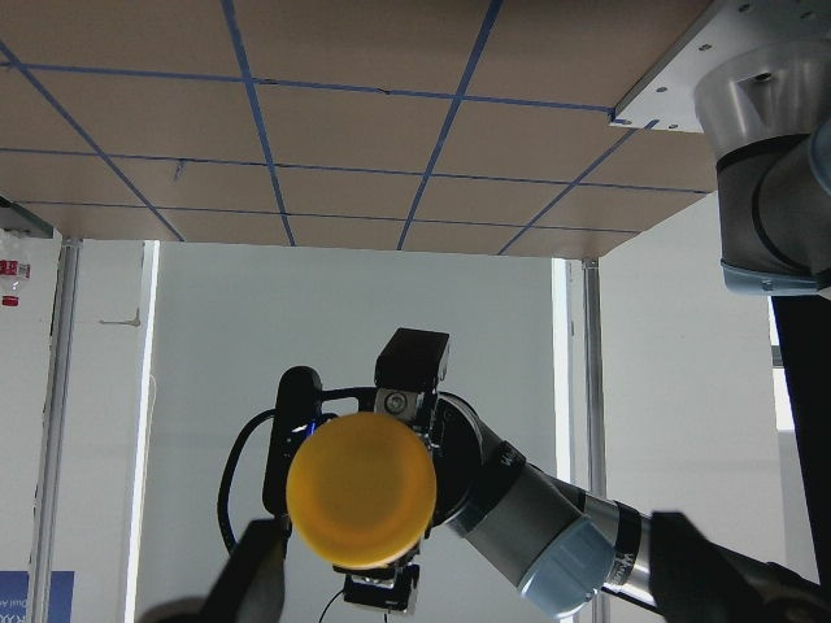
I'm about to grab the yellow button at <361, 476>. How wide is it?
About 4.1 cm, judging by the image.
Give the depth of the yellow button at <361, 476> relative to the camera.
About 16.5 cm.
